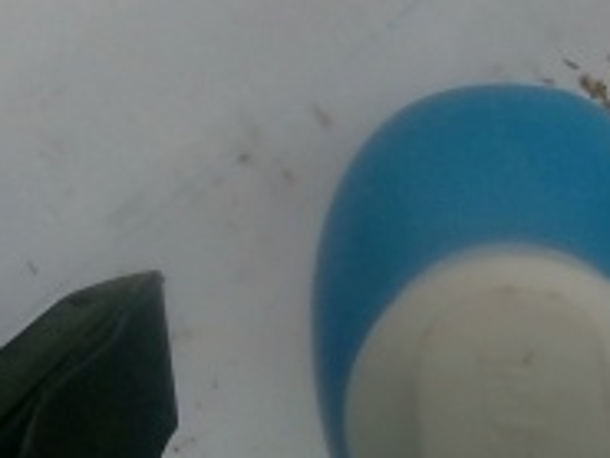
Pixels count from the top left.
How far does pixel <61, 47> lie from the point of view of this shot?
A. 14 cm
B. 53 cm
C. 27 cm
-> C
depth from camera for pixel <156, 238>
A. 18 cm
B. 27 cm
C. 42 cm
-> B
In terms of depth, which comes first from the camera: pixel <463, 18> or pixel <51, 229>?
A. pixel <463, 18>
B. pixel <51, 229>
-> A
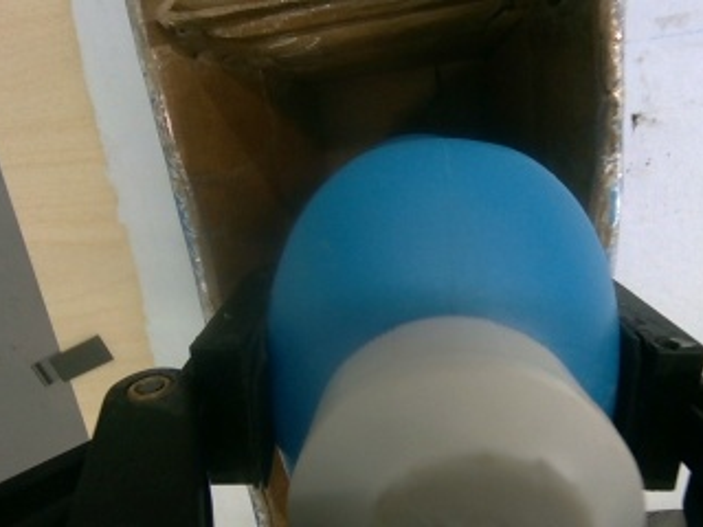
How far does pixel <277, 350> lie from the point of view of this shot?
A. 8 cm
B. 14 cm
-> A
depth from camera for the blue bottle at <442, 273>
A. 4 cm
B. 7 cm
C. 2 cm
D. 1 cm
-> B
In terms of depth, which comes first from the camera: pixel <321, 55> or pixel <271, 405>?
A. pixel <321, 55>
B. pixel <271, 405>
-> B
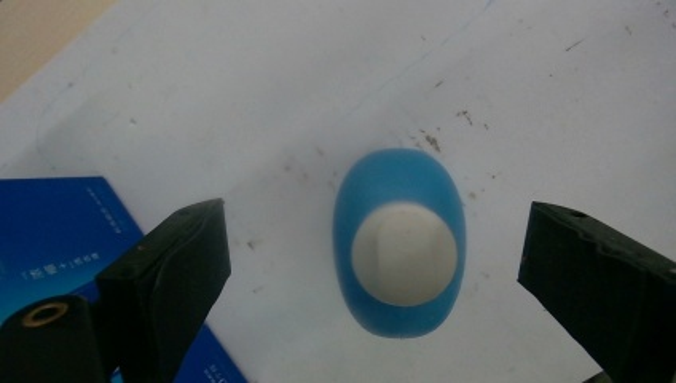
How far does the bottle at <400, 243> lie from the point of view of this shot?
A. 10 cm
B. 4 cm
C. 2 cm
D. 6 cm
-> A
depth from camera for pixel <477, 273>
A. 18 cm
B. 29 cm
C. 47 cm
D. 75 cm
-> B
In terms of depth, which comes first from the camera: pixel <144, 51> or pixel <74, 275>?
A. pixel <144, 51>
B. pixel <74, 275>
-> B
